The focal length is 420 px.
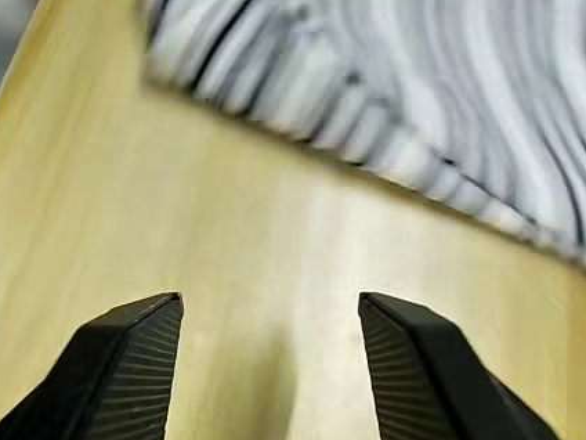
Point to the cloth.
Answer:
(459, 75)

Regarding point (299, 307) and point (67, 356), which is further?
point (299, 307)

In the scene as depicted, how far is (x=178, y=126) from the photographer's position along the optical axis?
15.5 centimetres

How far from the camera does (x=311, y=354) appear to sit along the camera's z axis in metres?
0.137

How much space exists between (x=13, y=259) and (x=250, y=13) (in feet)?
0.388

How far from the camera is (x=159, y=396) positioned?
84 millimetres

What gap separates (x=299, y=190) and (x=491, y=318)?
87mm

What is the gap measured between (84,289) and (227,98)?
0.083 meters

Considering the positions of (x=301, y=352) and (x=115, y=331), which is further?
(x=301, y=352)

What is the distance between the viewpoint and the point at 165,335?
9.1cm

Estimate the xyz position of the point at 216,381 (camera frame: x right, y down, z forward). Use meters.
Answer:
(-0.024, 0.051, 0.127)

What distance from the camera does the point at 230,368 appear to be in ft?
0.424

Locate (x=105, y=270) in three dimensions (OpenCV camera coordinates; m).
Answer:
(-0.061, 0.016, 0.133)

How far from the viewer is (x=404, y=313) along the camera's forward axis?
3.08 inches

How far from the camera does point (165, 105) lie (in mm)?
157

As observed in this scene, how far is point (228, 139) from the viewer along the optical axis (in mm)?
158

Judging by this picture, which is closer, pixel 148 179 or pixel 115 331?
pixel 115 331

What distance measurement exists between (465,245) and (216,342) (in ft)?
0.335
